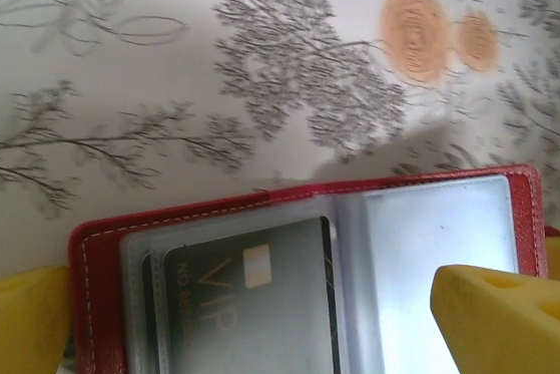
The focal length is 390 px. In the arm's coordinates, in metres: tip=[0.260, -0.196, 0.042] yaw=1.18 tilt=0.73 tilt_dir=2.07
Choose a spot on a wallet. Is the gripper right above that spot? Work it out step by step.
Wallet: pixel (301, 282)
Spot straight below the gripper: (250, 272)
Gap right in the picture ≈ 0.016 m
Gap up in the picture ≈ -0.004 m
Picture right, in the arm's axes = (cos(yaw), sin(yaw)) = (cos(1.18), sin(1.18)) = (0.381, 0.925)
Picture up, in the arm's axes = (-sin(yaw), cos(yaw)) = (-0.925, 0.381)
Move = gap right × picture right + gap up × picture up = 0.016 × (0.381, 0.925) + (-0.004) × (-0.925, 0.381) = (0.010, 0.013) m
Target = tip + move = (0.260, -0.196) + (0.010, 0.013) = (0.270, -0.183) m
Distance to move = √(0.010² + 0.013²) = 0.016 m
Lined up (within 0.02 m)? 0.016 < 0.02, so yes
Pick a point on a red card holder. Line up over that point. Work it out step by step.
Red card holder: pixel (93, 247)
Spot straight below the gripper: (250, 272)
Gap right in the picture ≈ -0.037 m
Gap up in the picture ≈ 0.009 m
Picture right, in the arm's axes = (cos(yaw), sin(yaw)) = (cos(1.18), sin(1.18)) = (0.381, 0.925)
Picture up, in the arm's axes = (-sin(yaw), cos(yaw)) = (-0.925, 0.381)
Move = gap right × picture right + gap up × picture up = -0.037 × (0.381, 0.925) + 0.009 × (-0.925, 0.381) = (-0.022, -0.031) m
Target = tip + move = (0.260, -0.196) + (-0.022, -0.031) = (0.238, -0.227) m
Distance to move = √((-0.022)² + (-0.031)²) = 0.038 m
Lined up to begin with (within 0.02 m)? 0.038 ≥ 0.02, so no
